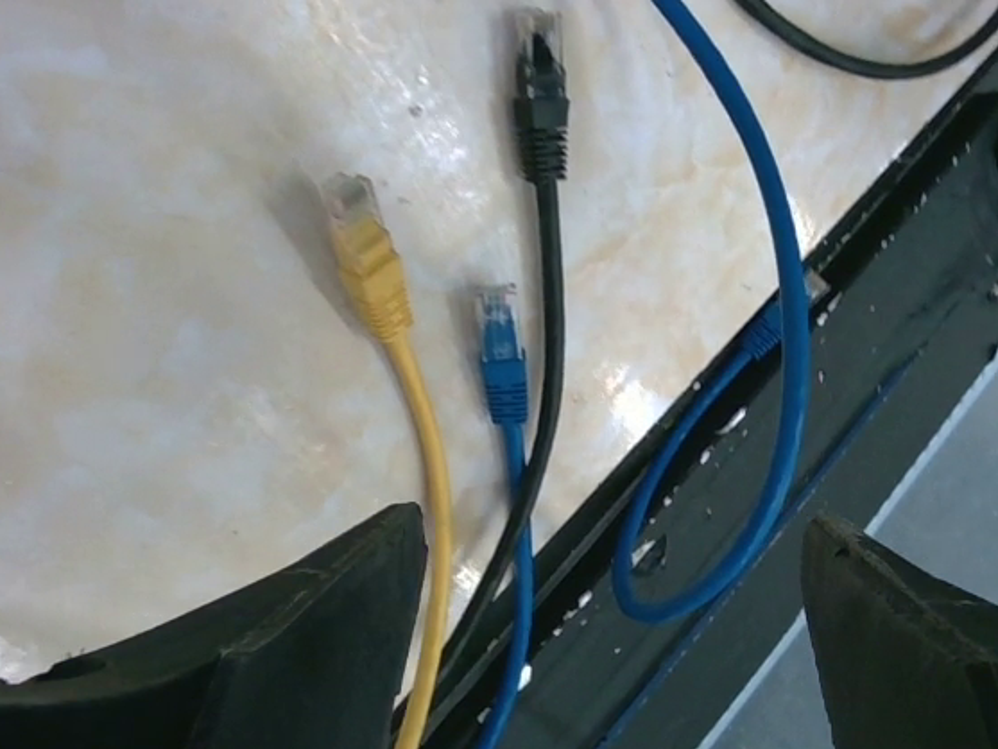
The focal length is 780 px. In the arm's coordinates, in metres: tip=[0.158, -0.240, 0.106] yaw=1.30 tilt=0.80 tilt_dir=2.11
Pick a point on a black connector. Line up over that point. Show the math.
Black connector: at (543, 106)
Spot straight below the gripper: (418, 415)
Gap right in the image ~ 0.037 m
Gap up in the image ~ 0.083 m
Image right, in the arm's axes = (cos(yaw), sin(yaw)) = (cos(1.30), sin(1.30)) = (0.267, 0.964)
Image up, in the arm's axes = (-sin(yaw), cos(yaw)) = (-0.964, 0.267)
Move = gap right * image right + gap up * image up = 0.037 * (0.267, 0.964) + 0.083 * (-0.964, 0.267) = (-0.070, 0.058) m
Target = tip + move = (0.158, -0.240) + (-0.070, 0.058) = (0.088, -0.182) m
Length of the move = sqrt((-0.070)**2 + 0.058**2) = 0.091 m
Lined up before moving (within 0.02 m)? 0.091 >= 0.02, so no
